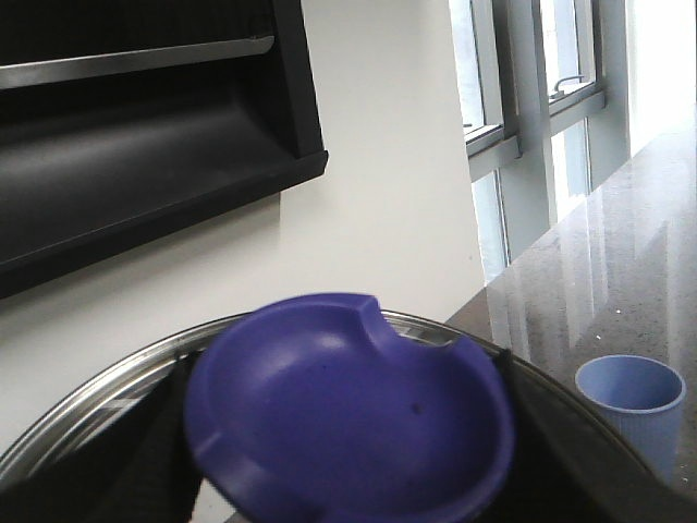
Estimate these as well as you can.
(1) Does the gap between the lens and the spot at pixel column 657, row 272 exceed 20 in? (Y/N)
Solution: Y
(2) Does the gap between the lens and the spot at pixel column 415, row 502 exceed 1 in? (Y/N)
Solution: Y
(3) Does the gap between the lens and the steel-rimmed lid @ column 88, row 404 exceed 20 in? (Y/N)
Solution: N
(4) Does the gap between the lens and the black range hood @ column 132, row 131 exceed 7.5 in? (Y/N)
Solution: Y
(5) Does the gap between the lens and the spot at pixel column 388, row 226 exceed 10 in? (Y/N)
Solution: Y
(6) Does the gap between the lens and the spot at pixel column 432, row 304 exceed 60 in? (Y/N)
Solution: N
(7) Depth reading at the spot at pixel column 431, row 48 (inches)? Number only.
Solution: 28.7
